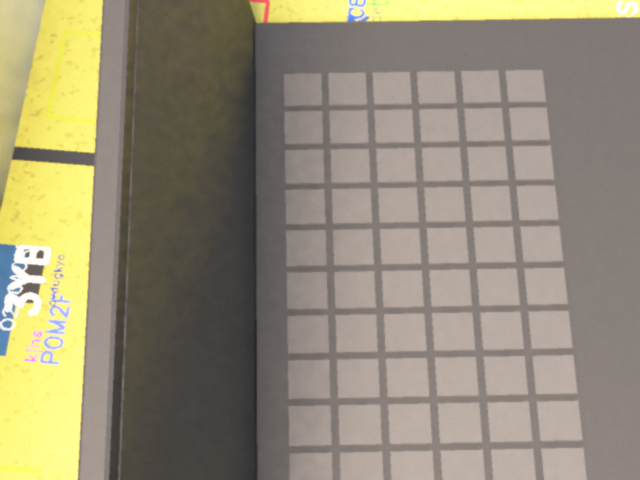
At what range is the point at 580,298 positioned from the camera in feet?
2.00

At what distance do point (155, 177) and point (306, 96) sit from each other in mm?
211

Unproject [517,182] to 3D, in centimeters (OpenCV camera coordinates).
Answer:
(8.2, -2.4, 63.3)

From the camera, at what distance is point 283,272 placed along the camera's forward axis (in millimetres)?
613

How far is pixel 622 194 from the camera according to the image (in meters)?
0.63

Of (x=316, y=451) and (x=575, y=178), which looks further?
(x=575, y=178)

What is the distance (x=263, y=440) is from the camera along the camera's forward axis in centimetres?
58.0

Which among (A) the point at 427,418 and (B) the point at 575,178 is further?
(B) the point at 575,178

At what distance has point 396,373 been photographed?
1.944ft

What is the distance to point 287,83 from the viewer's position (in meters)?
0.65

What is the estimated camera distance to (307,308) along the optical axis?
1.985ft

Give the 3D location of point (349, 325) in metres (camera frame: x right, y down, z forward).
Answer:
(0.012, 0.034, 0.602)

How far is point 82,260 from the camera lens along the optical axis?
62.9 cm

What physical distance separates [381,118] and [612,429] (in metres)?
0.16

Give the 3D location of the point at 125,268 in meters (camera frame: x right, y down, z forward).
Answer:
(-0.052, 0.008, 0.407)

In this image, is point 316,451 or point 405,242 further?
point 405,242

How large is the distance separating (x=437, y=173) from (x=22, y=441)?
0.653 feet

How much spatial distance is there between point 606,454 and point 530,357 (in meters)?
0.05

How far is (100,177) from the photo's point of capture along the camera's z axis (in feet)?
1.35

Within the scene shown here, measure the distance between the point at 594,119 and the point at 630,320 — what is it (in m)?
0.09

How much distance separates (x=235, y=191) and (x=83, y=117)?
11.3 centimetres
